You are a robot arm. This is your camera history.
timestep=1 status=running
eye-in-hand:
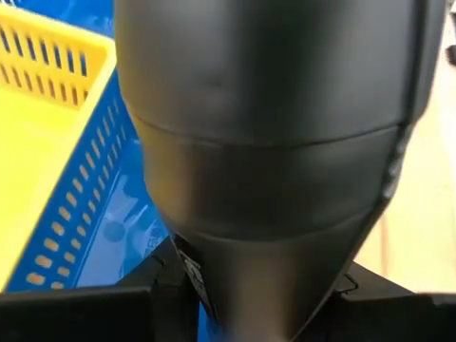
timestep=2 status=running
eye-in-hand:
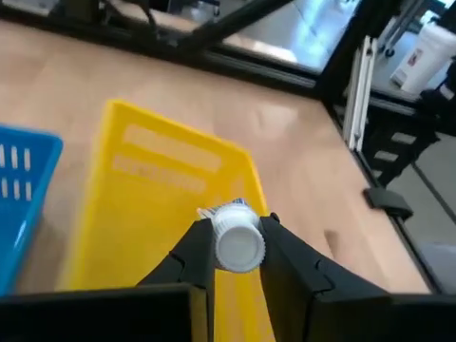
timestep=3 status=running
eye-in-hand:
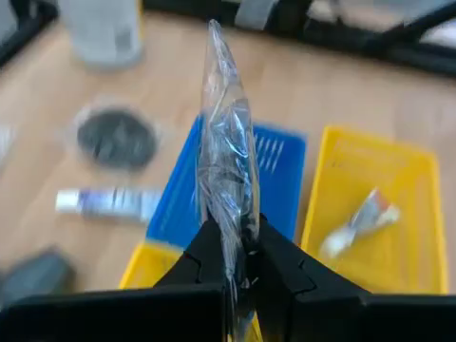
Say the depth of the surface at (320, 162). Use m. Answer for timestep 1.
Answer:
0.045
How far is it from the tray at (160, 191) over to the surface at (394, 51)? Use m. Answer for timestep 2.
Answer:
4.506
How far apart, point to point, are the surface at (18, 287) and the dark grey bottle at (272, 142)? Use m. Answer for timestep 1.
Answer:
0.113
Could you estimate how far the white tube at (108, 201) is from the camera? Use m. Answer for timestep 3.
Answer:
0.292
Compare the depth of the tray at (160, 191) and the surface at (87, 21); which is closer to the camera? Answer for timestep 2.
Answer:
tray at (160, 191)
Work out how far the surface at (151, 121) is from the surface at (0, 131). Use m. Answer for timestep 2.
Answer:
0.088
